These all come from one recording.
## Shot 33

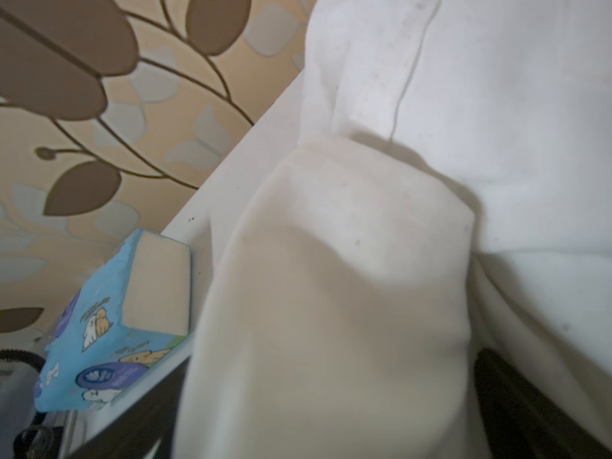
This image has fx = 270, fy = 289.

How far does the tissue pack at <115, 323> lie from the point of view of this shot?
Approx. 0.210m
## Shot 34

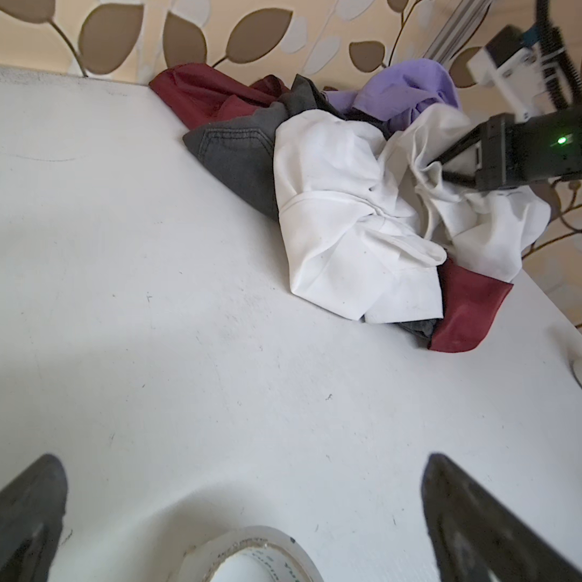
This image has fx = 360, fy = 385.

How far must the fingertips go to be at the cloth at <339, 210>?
Approx. 0.315m
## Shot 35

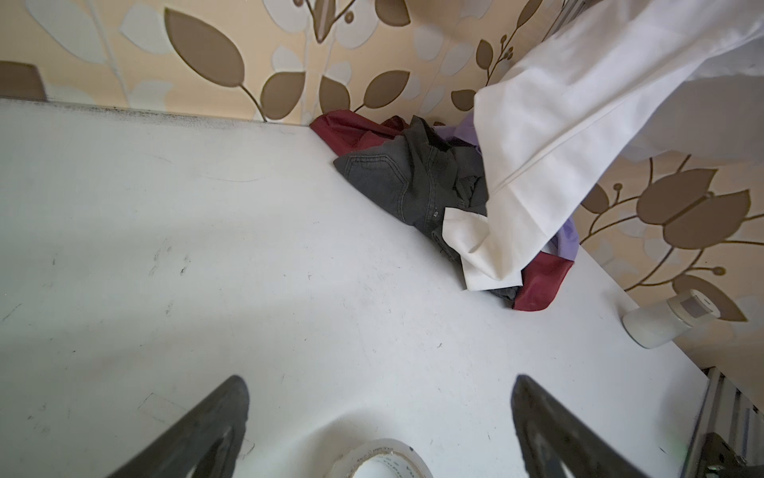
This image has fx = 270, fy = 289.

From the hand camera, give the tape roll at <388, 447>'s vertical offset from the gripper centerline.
Down 0.140m
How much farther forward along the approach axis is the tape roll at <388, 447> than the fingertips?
Approx. 0.055m
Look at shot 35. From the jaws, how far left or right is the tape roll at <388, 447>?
Right 0.007m
